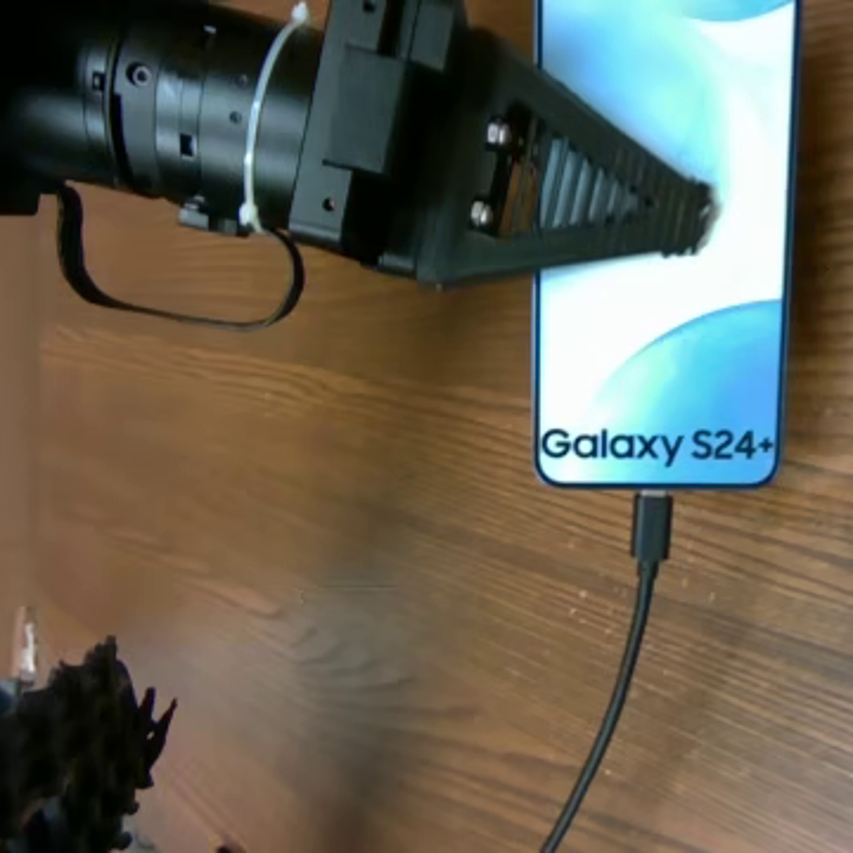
how far forward along the approach axis is the phone relative to the finger tips
(Unit: cm) A rough figure will do.
14 centimetres
Is the phone on the gripper's right or left side?
right
